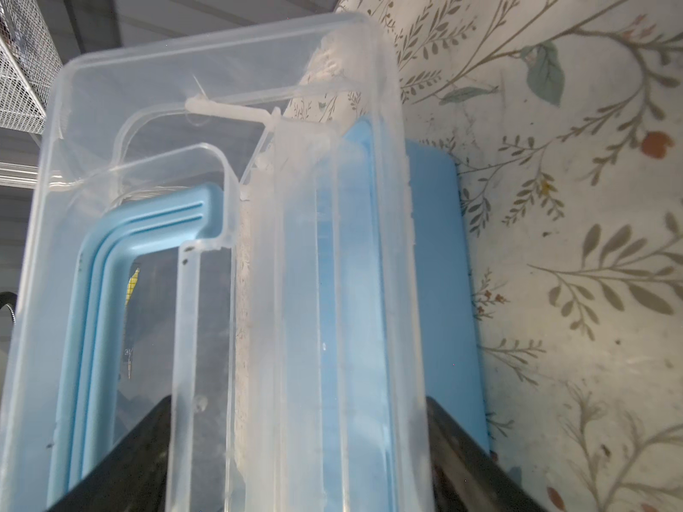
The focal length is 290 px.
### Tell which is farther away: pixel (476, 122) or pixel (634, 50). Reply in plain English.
My answer is pixel (476, 122).

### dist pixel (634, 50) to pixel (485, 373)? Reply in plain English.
They're about 157mm apart.

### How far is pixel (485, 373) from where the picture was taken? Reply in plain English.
Maybe 185mm.

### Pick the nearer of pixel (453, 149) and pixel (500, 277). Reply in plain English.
Pixel (500, 277), by the look of it.

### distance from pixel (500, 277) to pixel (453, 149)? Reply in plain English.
Just about 86mm.

